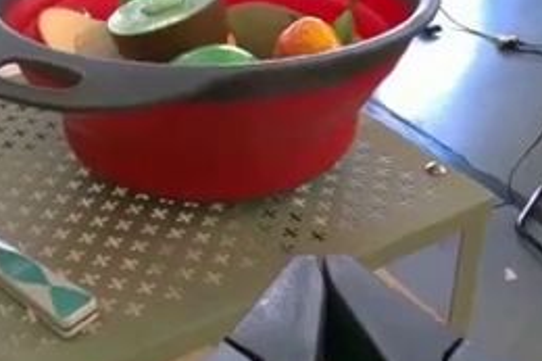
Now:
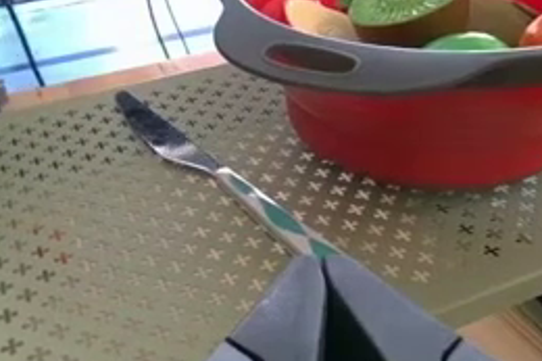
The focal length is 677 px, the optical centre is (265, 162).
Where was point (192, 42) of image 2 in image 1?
hidden
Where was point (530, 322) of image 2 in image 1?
hidden
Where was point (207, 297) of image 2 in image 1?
out of view
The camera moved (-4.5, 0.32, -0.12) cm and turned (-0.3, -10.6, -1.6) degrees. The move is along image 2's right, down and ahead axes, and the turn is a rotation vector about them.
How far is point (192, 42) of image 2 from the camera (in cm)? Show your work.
In image 1: hidden, so can't triangulate
Estimated depth ≈ 292.4 cm
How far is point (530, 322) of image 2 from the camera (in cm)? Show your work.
In image 1: hidden, so can't triangulate
Estimated depth ≈ 43.0 cm
